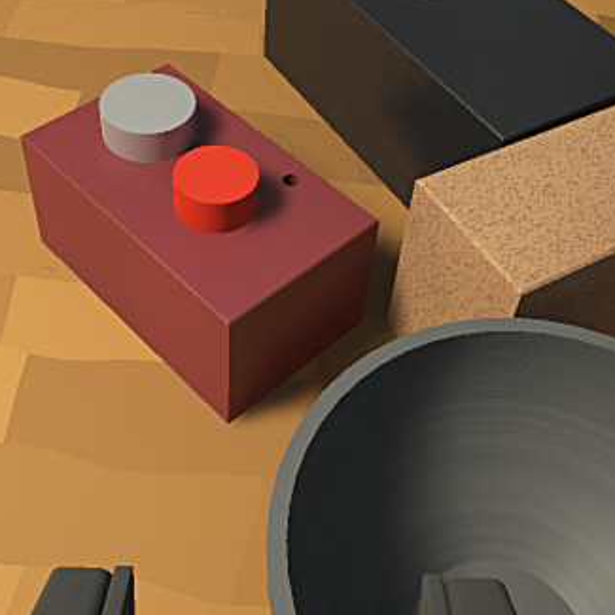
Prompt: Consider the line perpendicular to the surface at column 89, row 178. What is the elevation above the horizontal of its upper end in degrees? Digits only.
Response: 89

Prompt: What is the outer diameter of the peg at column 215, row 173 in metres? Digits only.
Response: 0.023

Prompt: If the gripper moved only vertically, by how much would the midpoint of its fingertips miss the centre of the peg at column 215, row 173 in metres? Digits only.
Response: 0.149

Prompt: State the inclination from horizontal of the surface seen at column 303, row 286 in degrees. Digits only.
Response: 89

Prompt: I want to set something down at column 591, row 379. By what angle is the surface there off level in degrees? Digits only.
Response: 79

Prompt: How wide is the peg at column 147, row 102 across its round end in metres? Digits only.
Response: 0.027

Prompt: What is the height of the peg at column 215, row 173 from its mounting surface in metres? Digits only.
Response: 0.011

